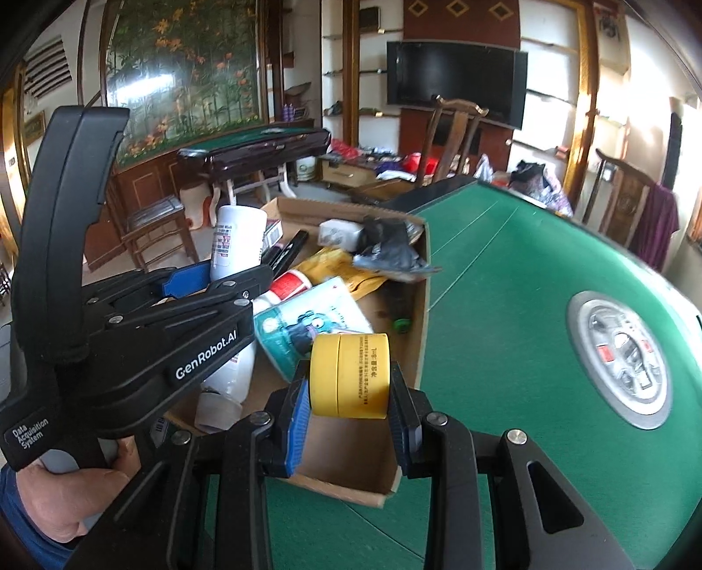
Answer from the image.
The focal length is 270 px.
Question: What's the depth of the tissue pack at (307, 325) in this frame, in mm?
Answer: Measured from the camera, the tissue pack at (307, 325) is 169 millimeters away.

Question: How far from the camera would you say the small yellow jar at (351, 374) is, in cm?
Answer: The small yellow jar at (351, 374) is at a depth of 10.5 centimeters.

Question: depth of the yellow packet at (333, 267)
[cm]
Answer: The yellow packet at (333, 267) appears at a camera distance of 24.5 centimeters.

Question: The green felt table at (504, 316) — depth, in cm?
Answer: The camera sees the green felt table at (504, 316) at a depth of 25.4 centimeters.

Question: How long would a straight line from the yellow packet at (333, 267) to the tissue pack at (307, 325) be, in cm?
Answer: The distance from the yellow packet at (333, 267) to the tissue pack at (307, 325) is 8.9 centimeters.

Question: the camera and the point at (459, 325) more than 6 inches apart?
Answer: yep

